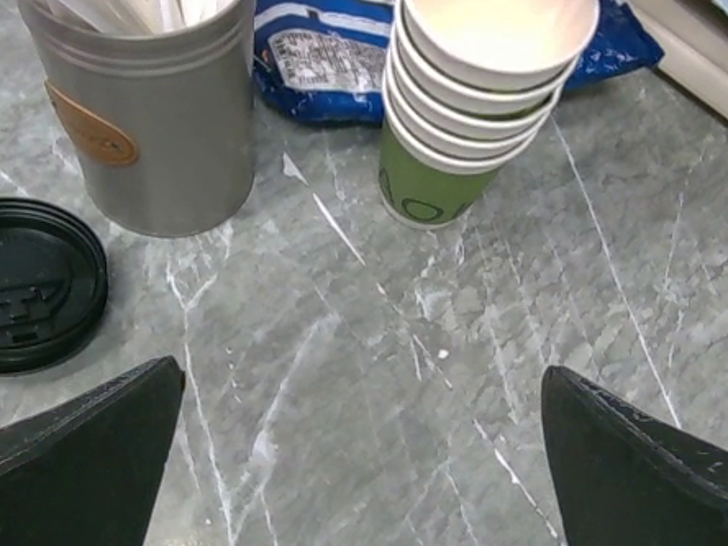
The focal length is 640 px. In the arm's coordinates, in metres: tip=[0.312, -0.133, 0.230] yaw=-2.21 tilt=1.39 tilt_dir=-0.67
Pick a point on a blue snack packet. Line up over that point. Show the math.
Blue snack packet: pixel (325, 4)
Where the gripper would land: (300, 530)
Offset right in the image ≈ -0.014 m (measured parallel to the ground, though from here the point appears right of the landing spot)
Offset up in the image ≈ 0.340 m
Image right, in the arm's axes = (cos(yaw), sin(yaw)) = (cos(-2.21), sin(-2.21)) = (-0.597, -0.803)
Image up, in the arm's axes = (-sin(yaw), cos(yaw)) = (0.803, -0.597)
Move = offset right · image right + offset up · image up = -0.014 · (-0.597, -0.803) + 0.340 · (0.803, -0.597) = (0.281, -0.192) m
New position = tip + move = (0.312, -0.133) + (0.281, -0.192) = (0.593, -0.325) m
Distance to move = √(0.281² + (-0.192)²) = 0.340 m
Already lined up (within 0.02 m)? 0.340 ≥ 0.02, so no
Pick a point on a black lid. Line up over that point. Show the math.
Black lid: pixel (4, 274)
Where the gripper would land: (300, 530)
Offset right in the image ≈ -0.166 m
Offset up in the image ≈ 0.113 m
Image right, in the arm's axes = (cos(yaw), sin(yaw)) = (cos(-2.21), sin(-2.21)) = (-0.597, -0.803)
Image up, in the arm's axes = (-sin(yaw), cos(yaw)) = (0.803, -0.597)
Move = offset right · image right + offset up · image up = -0.166 · (-0.597, -0.803) + 0.113 · (0.803, -0.597) = (0.190, 0.066) m
New position = tip + move = (0.312, -0.133) + (0.190, 0.066) = (0.502, -0.067) m
Distance to move = √(0.190² + 0.066²) = 0.201 m
Already lined up (within 0.02 m)? 0.201 ≥ 0.02, so no
